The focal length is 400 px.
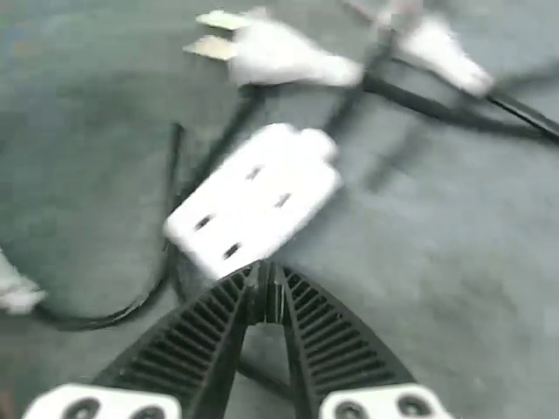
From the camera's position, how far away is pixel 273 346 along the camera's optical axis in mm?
144

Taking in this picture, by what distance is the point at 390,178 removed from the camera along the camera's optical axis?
0.497ft

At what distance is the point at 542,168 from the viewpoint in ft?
0.505

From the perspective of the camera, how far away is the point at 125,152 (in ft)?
0.482

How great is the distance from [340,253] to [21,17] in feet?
0.491

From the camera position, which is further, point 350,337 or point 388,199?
point 388,199

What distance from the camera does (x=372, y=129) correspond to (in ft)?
0.504

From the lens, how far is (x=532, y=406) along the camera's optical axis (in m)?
0.139

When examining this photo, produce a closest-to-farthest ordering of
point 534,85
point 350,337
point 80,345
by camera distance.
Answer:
point 350,337, point 80,345, point 534,85

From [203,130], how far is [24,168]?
6.5cm

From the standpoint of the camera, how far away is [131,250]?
14.3cm

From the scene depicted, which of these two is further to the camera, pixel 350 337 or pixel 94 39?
pixel 94 39

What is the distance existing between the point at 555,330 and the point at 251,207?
0.388ft

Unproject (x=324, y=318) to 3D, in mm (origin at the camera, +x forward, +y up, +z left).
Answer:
(97, -27, -12)

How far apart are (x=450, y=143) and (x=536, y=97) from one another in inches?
1.63

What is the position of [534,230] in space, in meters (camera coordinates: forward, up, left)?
(0.151, -0.009, -0.098)

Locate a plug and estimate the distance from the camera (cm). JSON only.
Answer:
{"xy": [272, 49], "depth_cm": 15.3}

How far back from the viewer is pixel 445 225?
0.493 feet

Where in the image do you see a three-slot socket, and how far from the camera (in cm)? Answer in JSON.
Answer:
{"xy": [258, 197], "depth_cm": 14.4}
